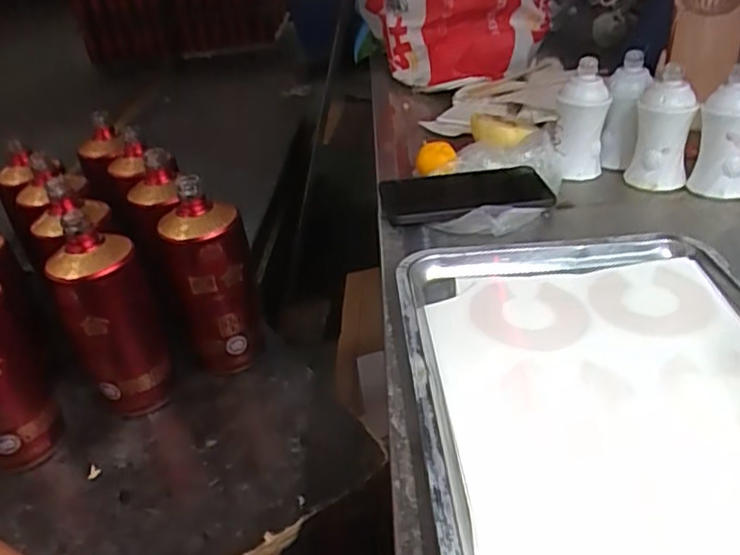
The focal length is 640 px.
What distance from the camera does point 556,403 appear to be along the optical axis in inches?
16.49

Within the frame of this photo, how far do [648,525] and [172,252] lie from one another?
45.1cm

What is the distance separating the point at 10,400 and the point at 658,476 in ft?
1.737

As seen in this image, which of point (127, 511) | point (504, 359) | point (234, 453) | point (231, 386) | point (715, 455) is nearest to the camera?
point (715, 455)

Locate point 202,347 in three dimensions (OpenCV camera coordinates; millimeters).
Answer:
(-174, 72, 658)

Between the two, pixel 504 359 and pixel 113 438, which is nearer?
pixel 504 359

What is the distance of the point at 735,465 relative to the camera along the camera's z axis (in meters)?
0.379

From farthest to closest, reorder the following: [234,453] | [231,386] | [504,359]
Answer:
[231,386], [234,453], [504,359]

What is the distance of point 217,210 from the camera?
60.9 centimetres

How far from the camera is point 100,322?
56.2cm

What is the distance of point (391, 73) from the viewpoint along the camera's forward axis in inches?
40.70

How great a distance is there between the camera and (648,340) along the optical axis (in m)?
0.445

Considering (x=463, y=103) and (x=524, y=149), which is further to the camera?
(x=463, y=103)

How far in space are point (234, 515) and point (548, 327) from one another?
29.4 centimetres

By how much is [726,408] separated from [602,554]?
0.391ft

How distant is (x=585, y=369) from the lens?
1.394ft

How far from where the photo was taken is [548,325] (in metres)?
0.468

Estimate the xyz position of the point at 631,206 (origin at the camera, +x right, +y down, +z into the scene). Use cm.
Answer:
(27.0, -7.3, 65.8)

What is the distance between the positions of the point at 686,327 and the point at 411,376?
0.208 m

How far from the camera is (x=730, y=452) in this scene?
0.381 meters

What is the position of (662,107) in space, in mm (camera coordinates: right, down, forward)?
(292, -169, 636)

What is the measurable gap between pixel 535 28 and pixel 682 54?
0.381 metres

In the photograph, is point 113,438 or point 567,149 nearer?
point 113,438
